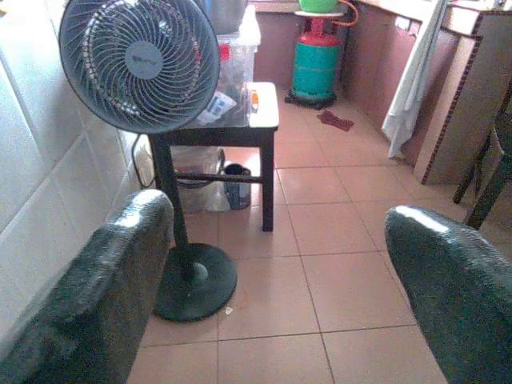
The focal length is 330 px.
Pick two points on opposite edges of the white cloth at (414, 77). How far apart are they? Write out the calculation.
Real span ≈ 9.5 cm
Edges: (403, 73), (426, 81)
Apparent span = √((426 − 403)² + (81 − 73)²) = 24 px
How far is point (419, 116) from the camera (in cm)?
142.5
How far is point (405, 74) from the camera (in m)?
1.34
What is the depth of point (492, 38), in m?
1.09
